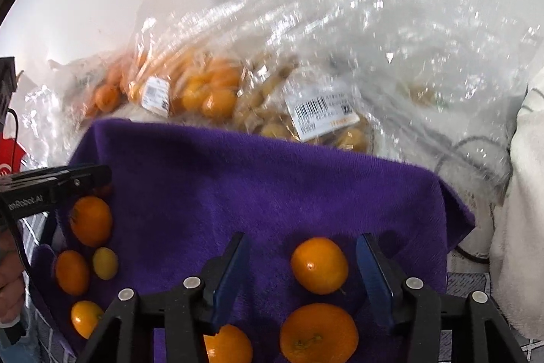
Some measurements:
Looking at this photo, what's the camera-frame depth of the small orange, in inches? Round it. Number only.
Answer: 5
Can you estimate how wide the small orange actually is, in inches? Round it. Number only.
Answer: 1
